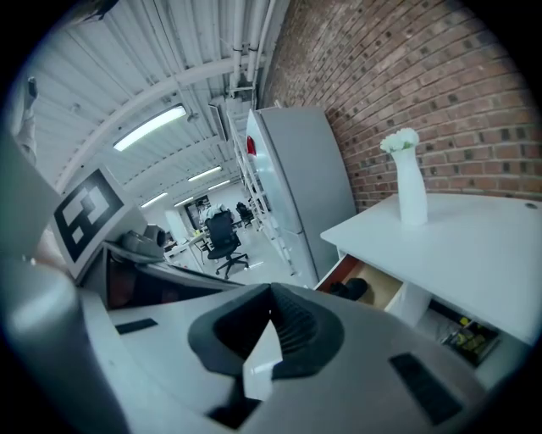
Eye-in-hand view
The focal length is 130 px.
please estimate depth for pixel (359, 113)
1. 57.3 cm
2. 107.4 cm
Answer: 1. 57.3 cm
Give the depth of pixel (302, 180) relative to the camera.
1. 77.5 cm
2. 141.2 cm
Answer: 1. 77.5 cm
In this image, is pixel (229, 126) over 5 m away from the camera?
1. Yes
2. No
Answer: 2. No
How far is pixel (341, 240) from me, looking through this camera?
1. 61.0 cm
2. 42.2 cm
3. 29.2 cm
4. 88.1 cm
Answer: 2. 42.2 cm
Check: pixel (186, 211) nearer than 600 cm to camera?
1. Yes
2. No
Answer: 1. Yes
